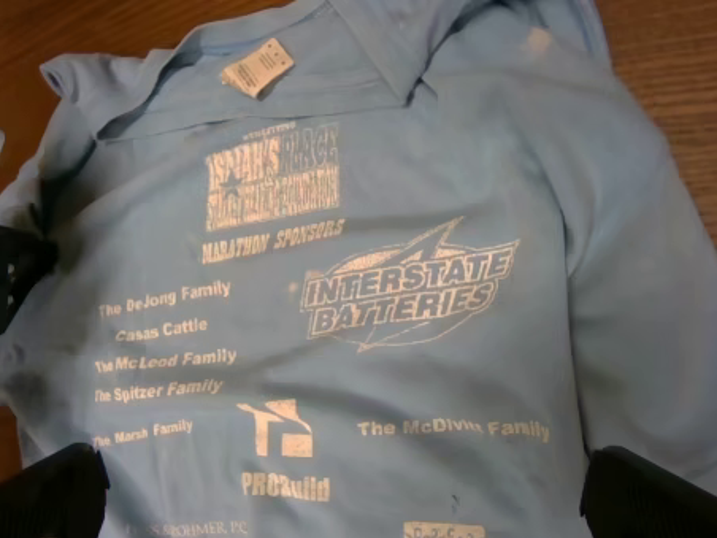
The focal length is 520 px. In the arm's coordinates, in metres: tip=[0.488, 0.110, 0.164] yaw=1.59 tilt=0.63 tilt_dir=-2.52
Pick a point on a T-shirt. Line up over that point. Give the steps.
T-shirt: pixel (386, 300)
Spot straight below the gripper: (472, 383)
Offset right in the image ≈ -0.043 m
Offset up in the image ≈ 0.039 m
Image right, in the arm's axes = (cos(yaw), sin(yaw)) = (cos(1.59), sin(1.59)) = (-0.019, 1.000)
Image up, in the arm's axes = (-sin(yaw), cos(yaw)) = (-1.000, -0.019)
Move = offset right × image right + offset up × image up = -0.043 × (-0.019, 1.000) + 0.039 × (-1.000, -0.019) = (-0.038, -0.044) m
Target = tip + move = (0.488, 0.110) + (-0.038, -0.044) = (0.450, 0.066) m
Length of the move = √((-0.038)² + (-0.044)²) = 0.058 m
Lined up before moving (within 0.02 m)? 0.058 ≥ 0.02, so no
